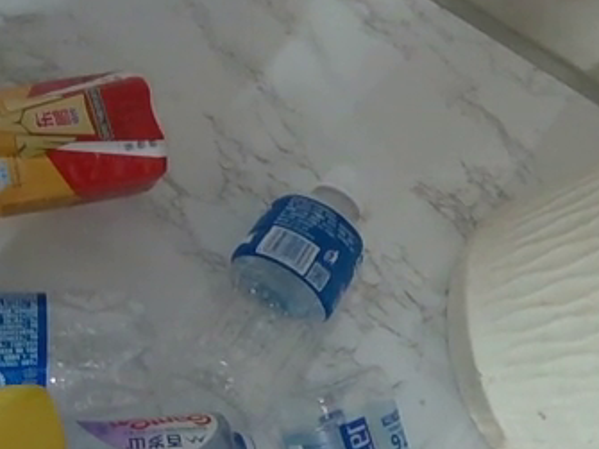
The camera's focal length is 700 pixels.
If I tell a helper to swap the small blue-labelled bottle located at (x=295, y=256) with the red-and-orange bottle located at (x=47, y=140), in which direction would they carry the red-and-orange bottle located at (x=47, y=140) across the image, right or left?
Answer: Right
After rotating the picture half a turn, is the small blue-labelled bottle located at (x=295, y=256) on the left or right of the red-and-orange bottle located at (x=47, y=140)?
Answer: Left
